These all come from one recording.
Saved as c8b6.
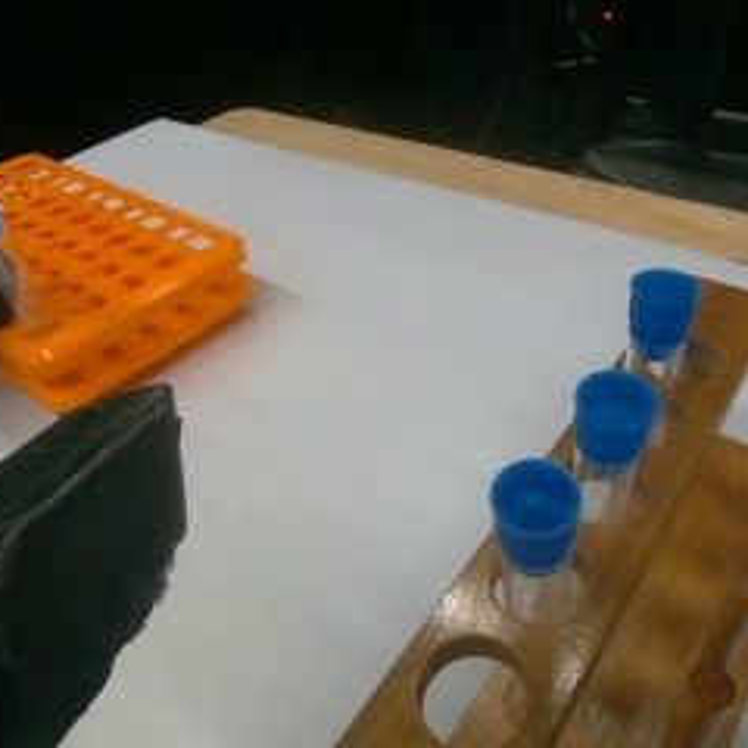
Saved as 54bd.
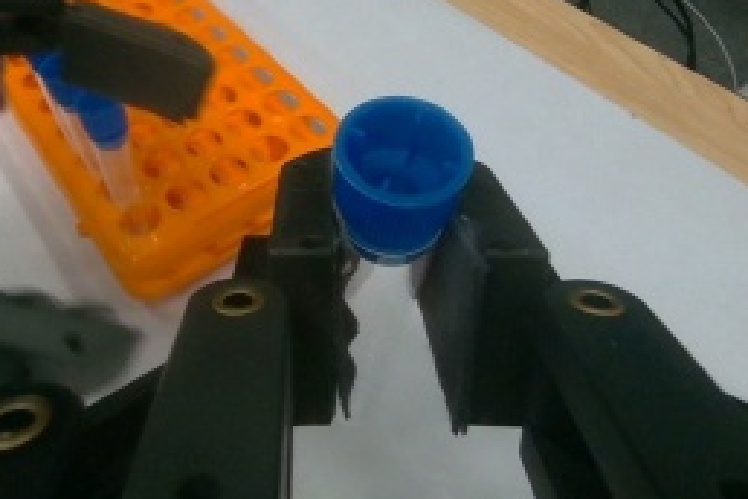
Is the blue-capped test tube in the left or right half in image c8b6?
Right.

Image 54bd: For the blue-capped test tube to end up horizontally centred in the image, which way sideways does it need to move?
Right.

